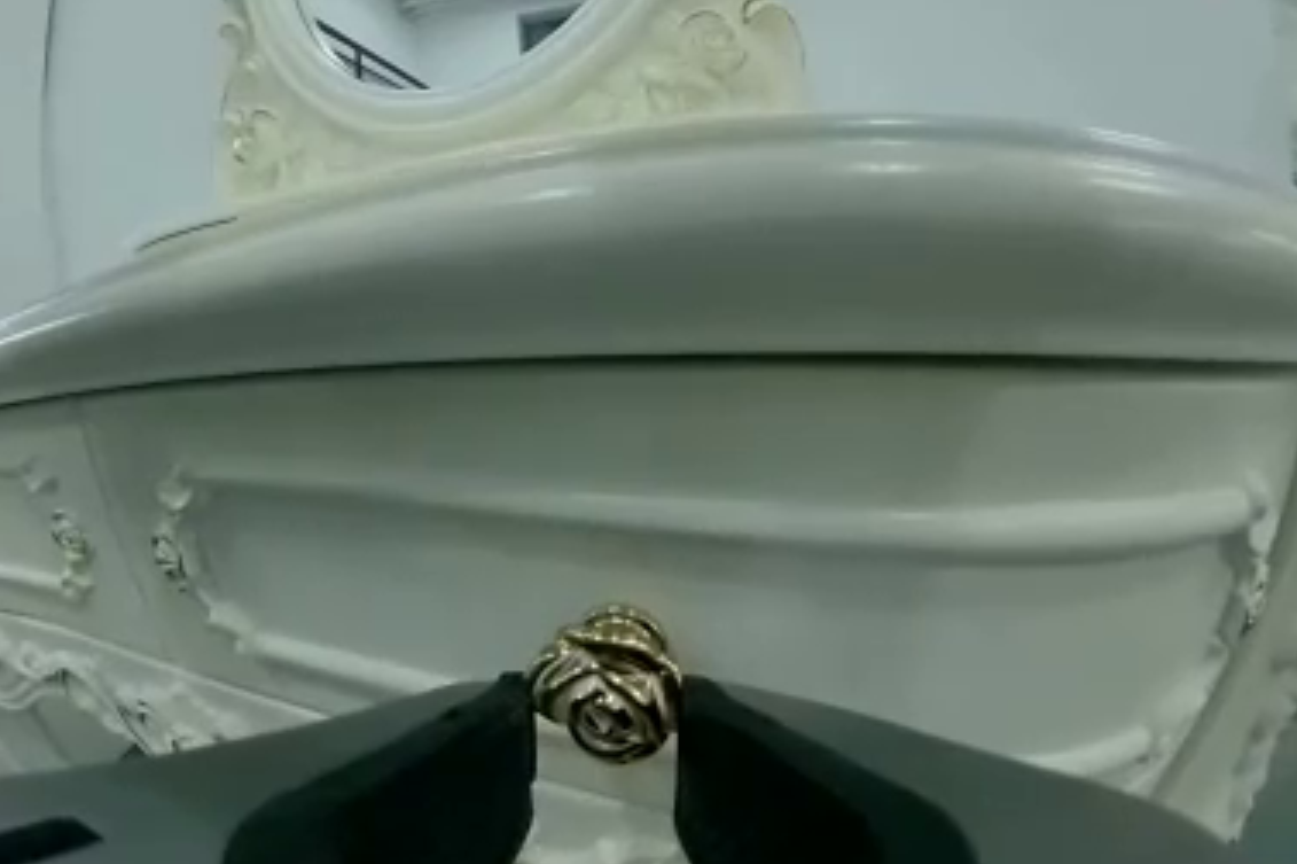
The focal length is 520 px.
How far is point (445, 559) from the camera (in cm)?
11.1
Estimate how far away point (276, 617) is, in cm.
12.6
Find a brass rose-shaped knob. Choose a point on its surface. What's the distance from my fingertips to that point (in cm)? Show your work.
Where the fingertips would meet: pixel (572, 673), depth ≈ 10.7 cm
Brass rose-shaped knob: pixel (607, 676), depth ≈ 9.8 cm
Ahead = object depth - fingertip depth = 9.8 - 10.7 = -0.9 cm
Right of the fingertips ≈ 0.8 cm
Down from the fingertips ≈ -0.4 cm
Straight-line distance = √(ahead² + right² + down²) = √((-0.9)² + 0.8² + (-0.4)²) = 1.3 cm
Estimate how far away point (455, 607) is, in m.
0.114
